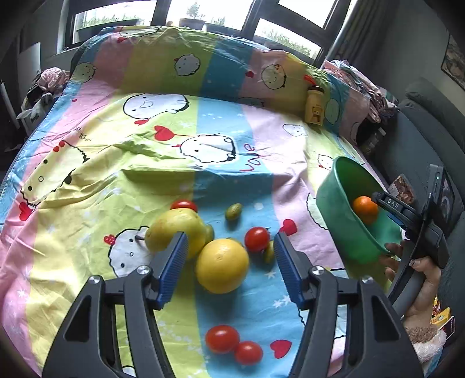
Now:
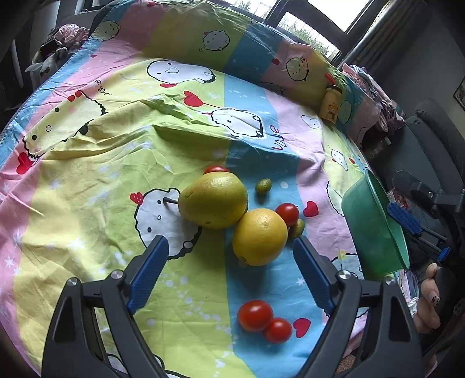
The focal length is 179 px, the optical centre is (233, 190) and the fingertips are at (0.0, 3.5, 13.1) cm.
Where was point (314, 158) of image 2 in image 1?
[291, 171]
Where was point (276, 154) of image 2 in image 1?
[245, 177]
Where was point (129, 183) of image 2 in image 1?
[103, 227]
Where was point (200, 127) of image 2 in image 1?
[167, 162]
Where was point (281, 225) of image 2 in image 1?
[236, 255]
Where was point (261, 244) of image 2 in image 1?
[215, 275]
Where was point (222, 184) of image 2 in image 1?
[174, 223]
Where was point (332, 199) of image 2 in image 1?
[312, 213]
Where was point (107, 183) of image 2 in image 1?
[90, 226]
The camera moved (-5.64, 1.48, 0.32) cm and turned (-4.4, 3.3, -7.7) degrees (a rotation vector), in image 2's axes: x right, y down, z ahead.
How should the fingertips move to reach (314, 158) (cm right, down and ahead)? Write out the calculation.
Same point in image 1: (291, 171)
Lens distortion: too large to triangulate
Depth by eye: about 29.3 cm
Right of the camera: about 14.6 cm
Down from the camera: about -5.7 cm
Offset = (right, down, depth) - fingertips = (14.6, -5.7, 29.3) - (0.0, 3.5, 13.1) = (14.6, -9.2, 16.2) cm
Between the fingers? no
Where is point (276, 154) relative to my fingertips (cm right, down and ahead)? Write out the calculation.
Same point in image 1: (245, 177)
Lens distortion: small
With the camera's turn undone = (245, 177) rotated by (4.4, -3.3, 7.7) degrees = (237, 164)
Disparity in x = 237 - 276 = -39 px
Pixels from centre = 237 - 233 = 4 px
Depth = (focal length * move right - pixels from centre * move ahead) / disparity = (179 * (-5.64) - 4 * 0.32) / (-39) = (-1009.56 - 1.28) / (-39) = -1010.84 / (-39) = 25.9 cm
Right of the camera: about 6.5 cm
Down from the camera: about -5.3 cm
Offset = (right, down, depth) - fingertips = (6.5, -5.3, 25.9) - (0.0, 3.5, 13.1) = (6.5, -8.8, 12.8) cm
Between the fingers? no
